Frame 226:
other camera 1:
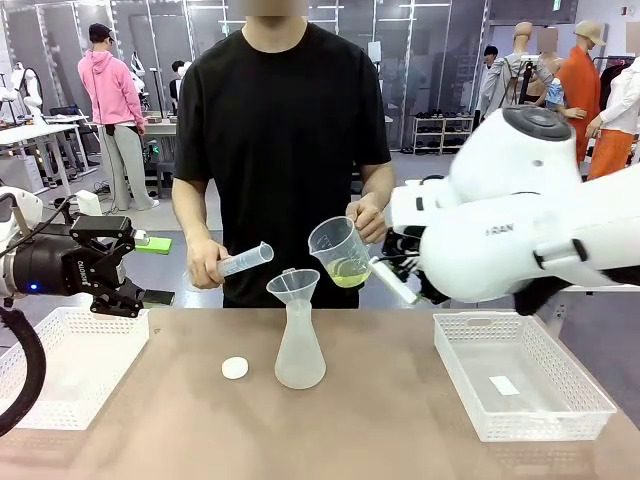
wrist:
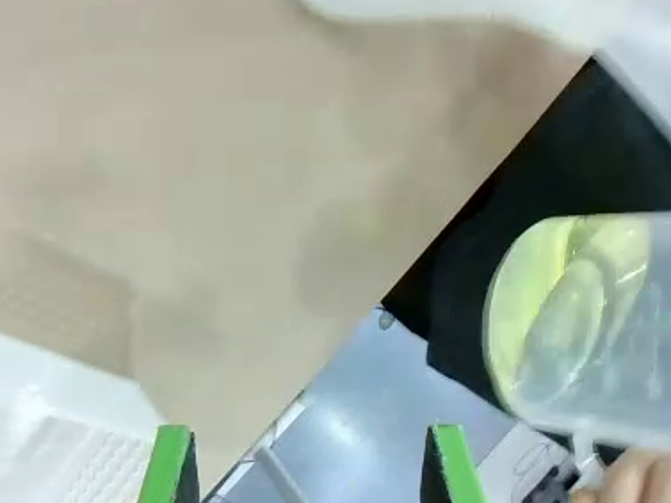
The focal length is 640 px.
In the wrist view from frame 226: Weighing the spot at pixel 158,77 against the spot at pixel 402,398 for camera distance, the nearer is the spot at pixel 158,77.
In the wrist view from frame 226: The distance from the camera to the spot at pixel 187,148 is 34 centimeters.
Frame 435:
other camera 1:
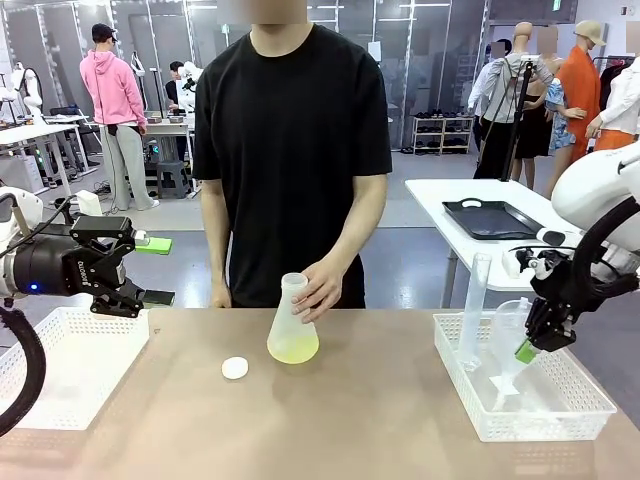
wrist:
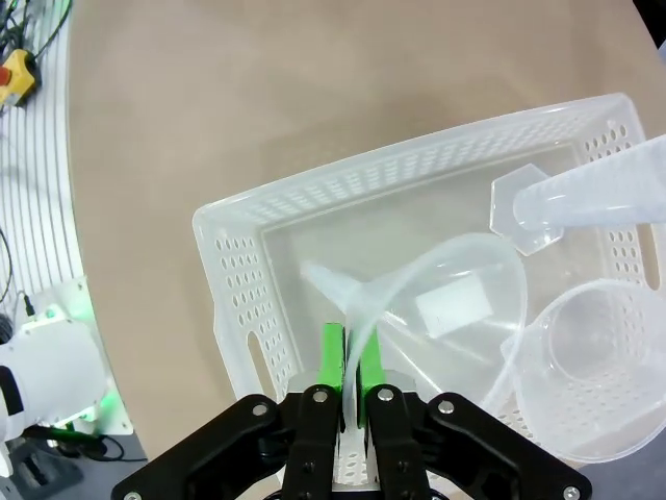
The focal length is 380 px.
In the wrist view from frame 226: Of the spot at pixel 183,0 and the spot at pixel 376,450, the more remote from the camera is the spot at pixel 376,450.
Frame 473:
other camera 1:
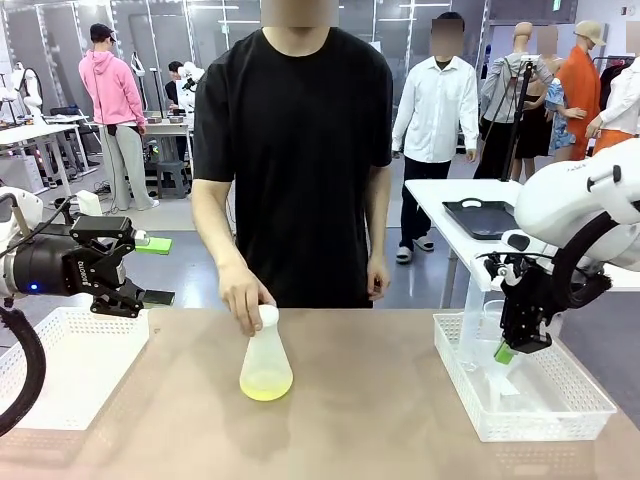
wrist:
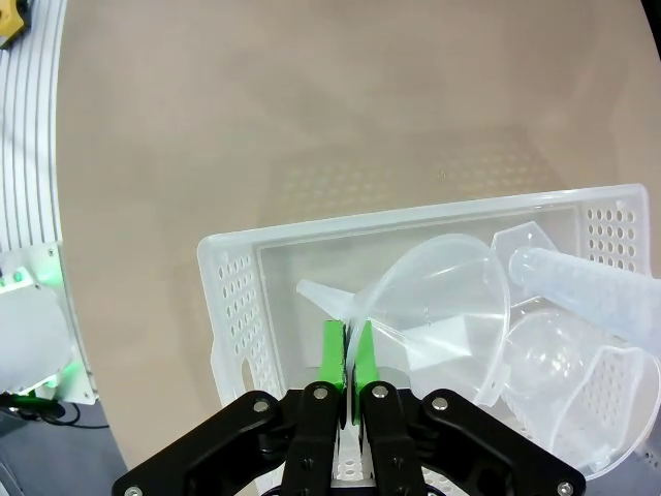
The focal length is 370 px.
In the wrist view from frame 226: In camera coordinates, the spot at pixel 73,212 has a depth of 32 centimeters.
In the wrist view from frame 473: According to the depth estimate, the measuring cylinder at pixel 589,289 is 16 centimeters from the camera.
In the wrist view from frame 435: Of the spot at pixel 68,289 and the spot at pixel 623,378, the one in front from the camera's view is the spot at pixel 623,378.
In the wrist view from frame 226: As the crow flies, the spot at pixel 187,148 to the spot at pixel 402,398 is 210 centimeters.
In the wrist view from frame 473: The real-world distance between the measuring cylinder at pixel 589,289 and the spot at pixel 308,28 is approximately 26 centimeters.
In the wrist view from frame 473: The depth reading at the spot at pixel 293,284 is 27 centimeters.
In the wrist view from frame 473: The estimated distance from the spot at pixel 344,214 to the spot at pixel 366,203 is 2 centimeters.
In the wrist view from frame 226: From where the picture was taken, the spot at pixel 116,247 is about 35 centimeters away.
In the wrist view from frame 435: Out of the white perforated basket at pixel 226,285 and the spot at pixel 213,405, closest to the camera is the white perforated basket at pixel 226,285.
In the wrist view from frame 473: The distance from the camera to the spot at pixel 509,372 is 26 centimeters.
